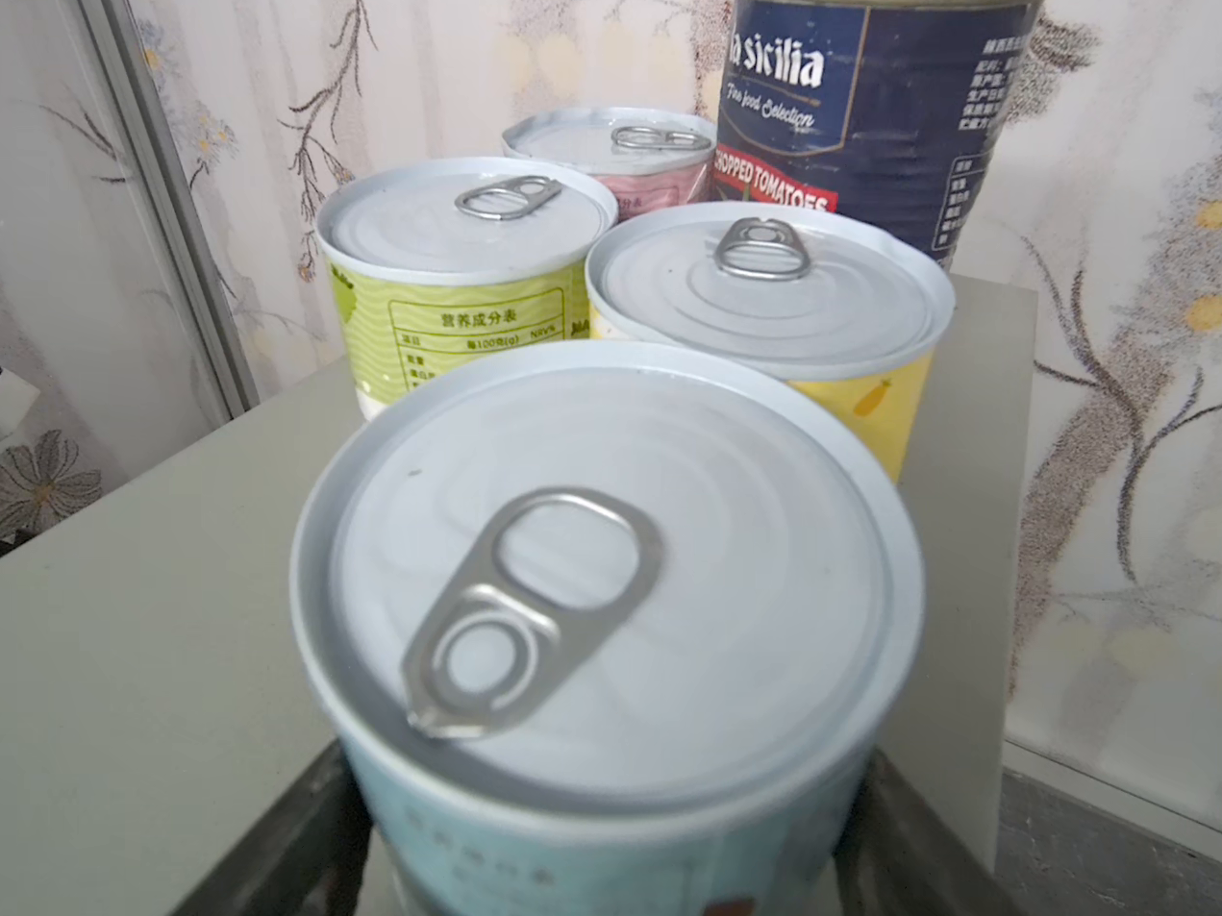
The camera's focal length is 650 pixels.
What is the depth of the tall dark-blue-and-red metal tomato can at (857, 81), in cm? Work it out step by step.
Real span ≈ 6.9 cm
Opposite edges: (729, 43), (1002, 125)
Span in pixels = sqrt((1002 - 729)^2 + (125 - 43)^2) = 285 px
Distance from the camera = focal length * real span / span in pixels = 650 * 6.9 / 285 = 15.7 cm
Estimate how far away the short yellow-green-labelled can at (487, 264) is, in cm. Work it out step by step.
Real span ≈ 6.3 cm
Opposite edges: (336, 305), (600, 234)
Span in pixels = sqrt((600 - 336)^2 + (305 - 234)^2) = 273 px
Distance from the camera = focal length * real span / span in pixels = 650 * 6.3 / 273 = 15.0 cm
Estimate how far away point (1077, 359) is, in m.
0.380
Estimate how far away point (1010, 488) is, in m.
0.177
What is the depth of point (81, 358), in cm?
64.7
